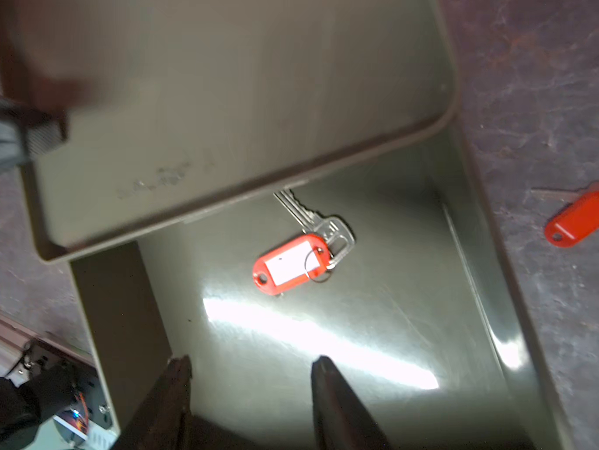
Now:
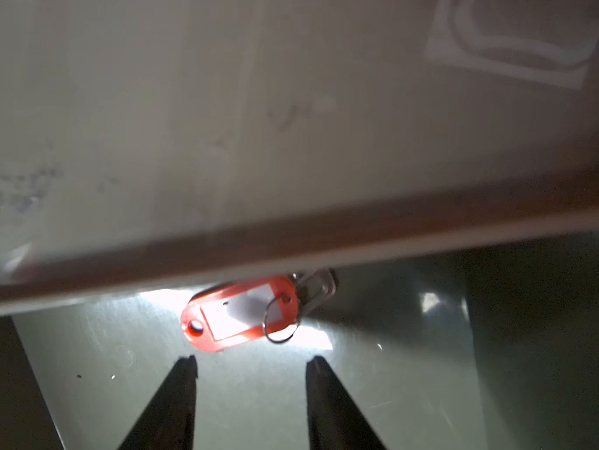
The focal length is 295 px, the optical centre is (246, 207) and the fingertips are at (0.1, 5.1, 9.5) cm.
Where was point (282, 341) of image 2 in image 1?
[322, 281]
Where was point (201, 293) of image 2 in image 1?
[264, 253]
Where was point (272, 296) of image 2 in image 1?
[310, 249]
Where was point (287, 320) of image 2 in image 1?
[323, 266]
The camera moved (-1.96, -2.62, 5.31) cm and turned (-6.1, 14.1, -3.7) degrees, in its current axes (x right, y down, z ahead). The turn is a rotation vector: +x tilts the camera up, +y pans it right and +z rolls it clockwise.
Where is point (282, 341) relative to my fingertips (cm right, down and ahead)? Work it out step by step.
In image 1: (322, 281)
Lens distortion: small
With the camera's turn undone = (322, 281) rotated by (6.1, -14.1, 3.7) degrees = (243, 249)
Shift in y = 249 - 341 = -92 px
Pixels from centre = 249 - 207 = 42 px
Depth = (focal length · move down - pixels from centre · move ahead) / shift = (295 · (-2.62) - 42 · 5.31) / (-92) = (-772.9 - 223.02) / (-92) = -995.92 / (-92) = 10.8 cm
Right of the camera ≈ 1.3 cm
Down from the camera ≈ 4.6 cm
From the fingertips = (right, down, depth) - fingertips = (1.3, 4.6, 10.8) - (0.1, 5.1, 9.5) = (1.2, -0.5, 1.3) cm
Between the fingers? maybe
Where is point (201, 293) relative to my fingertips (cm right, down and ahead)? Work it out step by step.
In image 1: (264, 253)
Lens distortion: small
With the camera's turn undone = (264, 253) rotated by (6.1, -14.1, 3.7) degrees = (189, 220)
Shift in y = 220 - 293 = -73 px
Pixels from centre = 220 - 207 = 13 px
Depth = (focal length · move down - pixels from centre · move ahead) / shift = (295 · (-2.62) - 13 · 5.31) / (-73) = (-772.9 - 69.03) / (-73) = -841.93 / (-73) = 11.5 cm
Right of the camera ≈ -1.8 cm
Down from the camera ≈ 3.1 cm
From the fingertips = (right, down, depth) - fingertips = (-1.8, 3.1, 11.5) - (0.1, 5.1, 9.5) = (-1.9, -2.0, 2.0) cm
Between the fingers? no
